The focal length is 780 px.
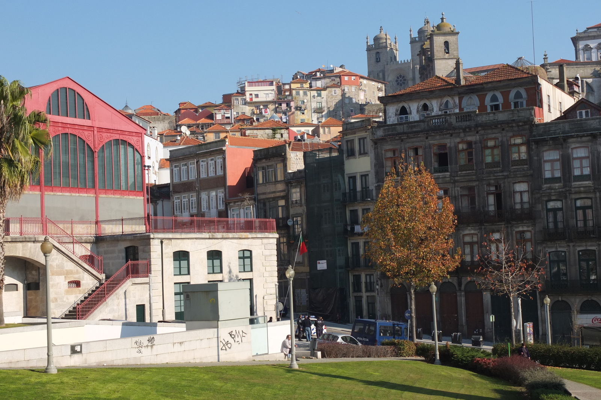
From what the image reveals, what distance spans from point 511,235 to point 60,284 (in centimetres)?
3133

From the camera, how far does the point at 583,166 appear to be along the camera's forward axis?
53.5 m

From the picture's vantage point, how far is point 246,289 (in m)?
30.3

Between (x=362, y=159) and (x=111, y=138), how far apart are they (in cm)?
2266

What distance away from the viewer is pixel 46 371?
20.8 metres

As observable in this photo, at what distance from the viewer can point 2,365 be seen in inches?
844

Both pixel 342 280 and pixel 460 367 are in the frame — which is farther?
pixel 342 280

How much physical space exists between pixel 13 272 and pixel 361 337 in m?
18.7

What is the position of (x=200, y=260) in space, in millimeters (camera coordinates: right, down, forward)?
(-5931, 3572, 46062)

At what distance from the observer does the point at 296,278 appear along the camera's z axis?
66562mm

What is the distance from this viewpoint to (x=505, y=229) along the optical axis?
5512cm

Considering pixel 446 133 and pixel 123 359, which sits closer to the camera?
pixel 123 359

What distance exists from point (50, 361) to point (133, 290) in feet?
67.8

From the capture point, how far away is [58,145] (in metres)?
44.6

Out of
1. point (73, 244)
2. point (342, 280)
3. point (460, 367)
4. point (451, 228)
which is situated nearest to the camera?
point (460, 367)

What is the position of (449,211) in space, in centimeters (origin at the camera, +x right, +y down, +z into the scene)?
(969, 72, 5059)

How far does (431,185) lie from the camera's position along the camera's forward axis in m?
51.2

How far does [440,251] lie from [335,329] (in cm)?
1126

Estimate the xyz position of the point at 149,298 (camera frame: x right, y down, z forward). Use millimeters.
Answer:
(-8204, 5371, 42188)

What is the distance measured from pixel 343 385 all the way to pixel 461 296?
3283 centimetres

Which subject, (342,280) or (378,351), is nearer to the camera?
(378,351)

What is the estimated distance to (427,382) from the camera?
27.0m

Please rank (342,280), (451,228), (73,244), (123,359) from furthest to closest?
(342,280)
(451,228)
(73,244)
(123,359)
